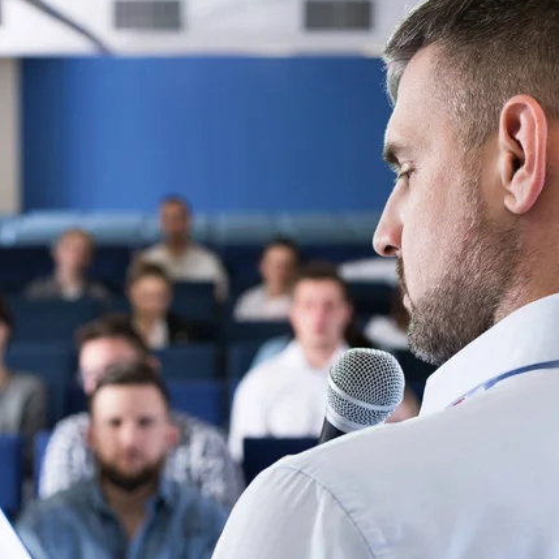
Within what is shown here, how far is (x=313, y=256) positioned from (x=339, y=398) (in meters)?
9.80

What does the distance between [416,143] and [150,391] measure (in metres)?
2.80

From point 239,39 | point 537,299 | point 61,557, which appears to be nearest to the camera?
point 537,299

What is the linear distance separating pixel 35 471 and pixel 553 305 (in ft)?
12.3

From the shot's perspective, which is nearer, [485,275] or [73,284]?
[485,275]

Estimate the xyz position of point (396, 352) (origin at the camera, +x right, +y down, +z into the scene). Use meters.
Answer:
(0.53, 0.33, 5.52)

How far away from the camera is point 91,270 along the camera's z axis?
10.0 meters

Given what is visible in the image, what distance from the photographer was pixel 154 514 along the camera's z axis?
336cm

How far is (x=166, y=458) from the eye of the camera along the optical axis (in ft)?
12.1

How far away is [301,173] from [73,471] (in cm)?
1175

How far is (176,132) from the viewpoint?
50.0ft

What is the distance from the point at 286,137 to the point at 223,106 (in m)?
0.89

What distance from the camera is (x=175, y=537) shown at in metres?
3.30

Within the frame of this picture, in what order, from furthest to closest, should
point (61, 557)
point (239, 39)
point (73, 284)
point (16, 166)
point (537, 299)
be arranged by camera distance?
point (16, 166) > point (239, 39) > point (73, 284) > point (61, 557) > point (537, 299)

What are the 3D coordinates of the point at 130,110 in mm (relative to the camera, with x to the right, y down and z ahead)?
(-1868, -2130, 15179)

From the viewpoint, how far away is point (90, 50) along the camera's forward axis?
441 inches

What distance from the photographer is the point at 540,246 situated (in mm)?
841

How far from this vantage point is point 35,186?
1517 centimetres

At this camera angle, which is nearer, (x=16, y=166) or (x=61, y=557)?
(x=61, y=557)

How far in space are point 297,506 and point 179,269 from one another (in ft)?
29.4

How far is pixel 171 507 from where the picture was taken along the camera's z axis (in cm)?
337

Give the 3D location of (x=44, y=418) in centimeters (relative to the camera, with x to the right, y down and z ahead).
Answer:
(-108, 64, 553)
